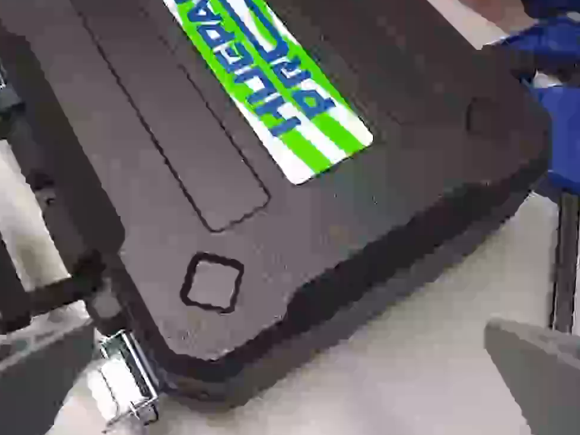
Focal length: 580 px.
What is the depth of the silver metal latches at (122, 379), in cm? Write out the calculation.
Actual size: about 3.9 cm
Endpoints: (118, 330), (126, 417)
Apparent size = sqrt((126 - 118)^2 + (417 - 330)^2) = 87 px
Depth = focal length * actual size / apparent size = 580 * 3.9 / 87 = 26.0 cm
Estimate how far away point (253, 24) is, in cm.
28.2
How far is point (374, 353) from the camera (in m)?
0.32
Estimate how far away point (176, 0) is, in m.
0.29
